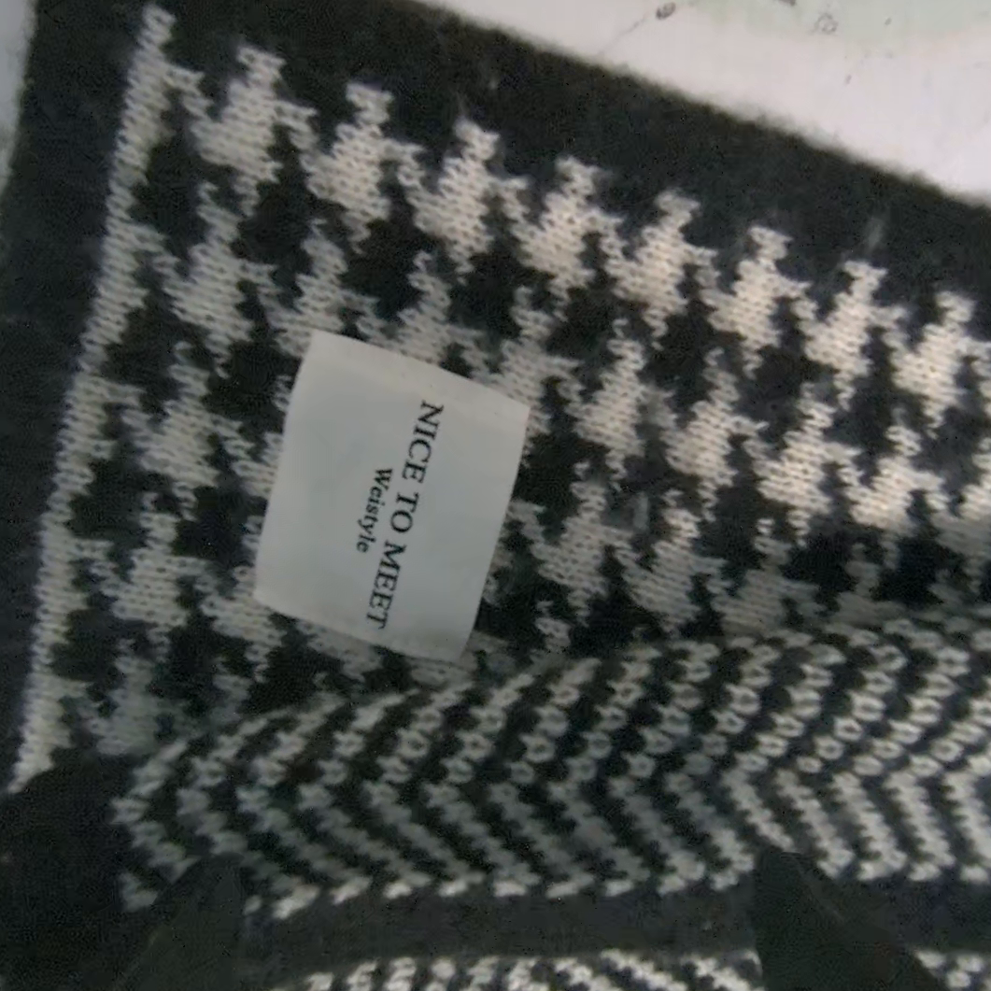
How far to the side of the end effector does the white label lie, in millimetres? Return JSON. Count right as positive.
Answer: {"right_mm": -20}
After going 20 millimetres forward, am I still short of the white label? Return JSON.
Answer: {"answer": true}
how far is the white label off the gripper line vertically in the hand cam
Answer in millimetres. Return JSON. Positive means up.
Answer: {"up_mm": 37}
